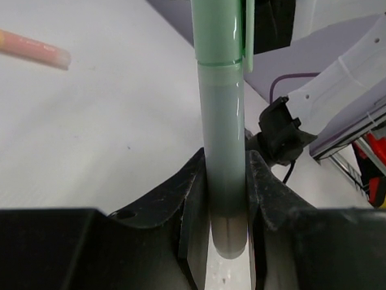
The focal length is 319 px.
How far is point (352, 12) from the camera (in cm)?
31.6
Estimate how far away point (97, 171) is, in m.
0.343
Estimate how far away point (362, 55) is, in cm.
41.8
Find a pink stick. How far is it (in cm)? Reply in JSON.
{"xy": [28, 47], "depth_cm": 35.6}
